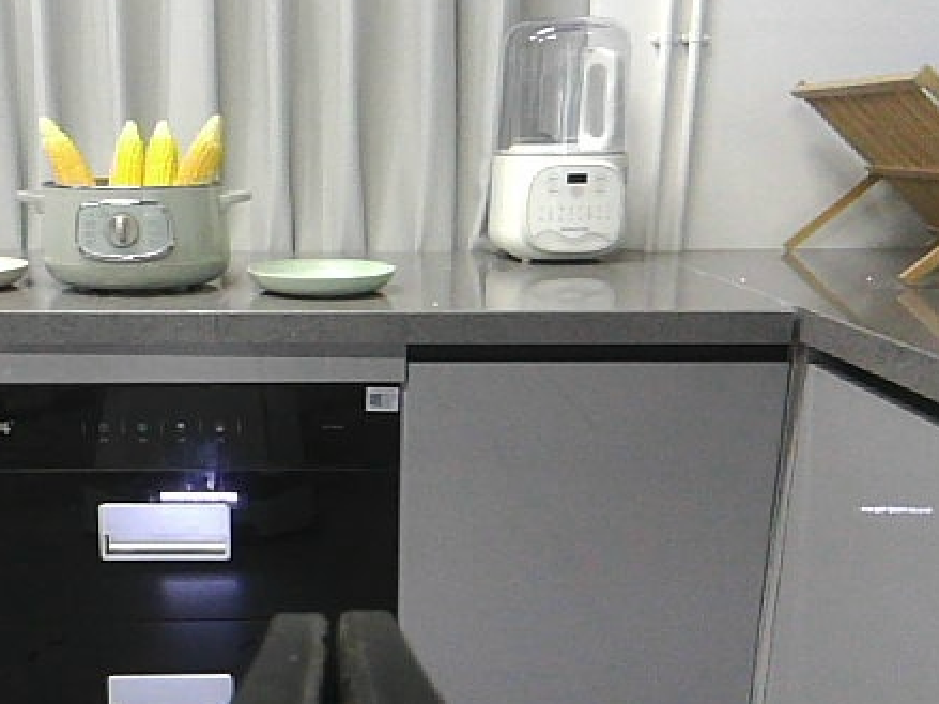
To slide the white blender until it touches the corn, which way, left or right, must the white blender be pushed as seen in the image?

left

Say someone nudges the corn straight away from the middle of the picture. Would it slide left or right?

left

If a crop mistakenly cut the pale plate @ x=324, y=277 out of the photo, which half was kept, right or left?

right

Drag the wooden rack @ x=918, y=138 horizontally toward the nearest side edge of the frame. Which of its sides is at the back, left or right?

left

